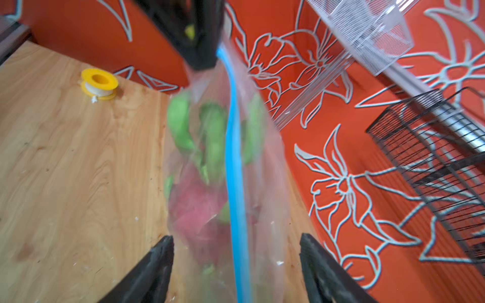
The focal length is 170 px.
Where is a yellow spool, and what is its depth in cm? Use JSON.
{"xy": [100, 82], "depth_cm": 35.2}
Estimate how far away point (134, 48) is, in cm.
41.8
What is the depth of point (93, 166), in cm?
27.4
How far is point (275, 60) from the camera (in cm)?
52.9
